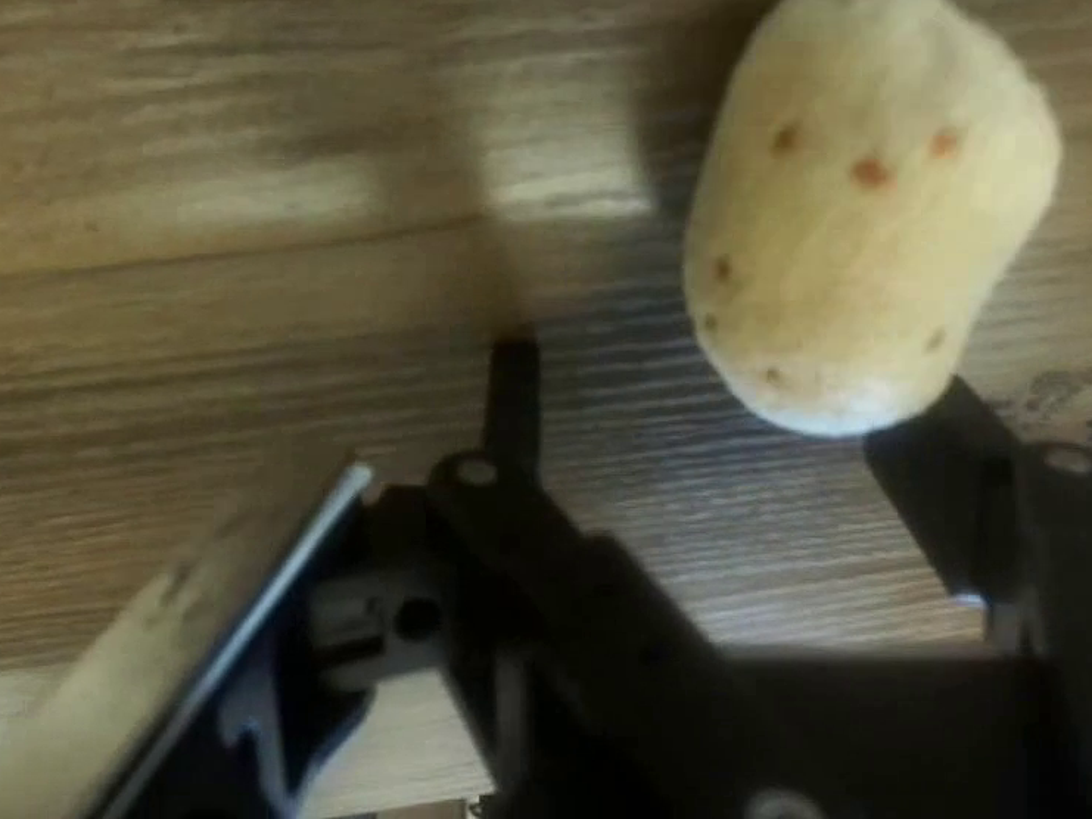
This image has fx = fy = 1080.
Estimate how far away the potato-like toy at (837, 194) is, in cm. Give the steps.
Real size ≈ 3.8 cm
Edge pixels: (716, 125), (997, 285)
Size in the image = sqrt((997 - 716)^2 + (285 - 125)^2) = 323 px
Distance = focal length * real size / size in the image = 1080 * 3.8 / 323 = 12.7 cm
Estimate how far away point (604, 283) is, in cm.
15.5
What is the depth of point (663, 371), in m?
0.169
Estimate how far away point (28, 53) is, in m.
0.122
